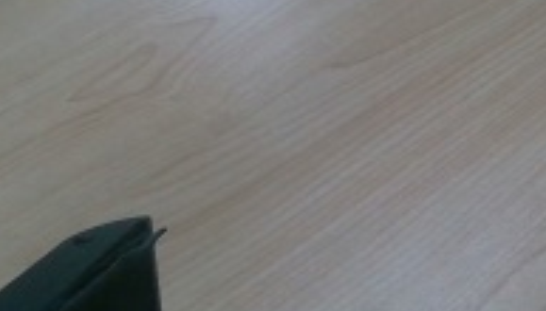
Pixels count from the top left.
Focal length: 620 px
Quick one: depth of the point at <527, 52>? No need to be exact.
22 cm
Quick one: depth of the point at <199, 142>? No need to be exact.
21 cm
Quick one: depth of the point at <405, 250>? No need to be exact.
18 cm
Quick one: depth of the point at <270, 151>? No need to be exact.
20 cm
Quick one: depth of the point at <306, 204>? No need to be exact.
19 cm
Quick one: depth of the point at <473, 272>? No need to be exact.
17 cm
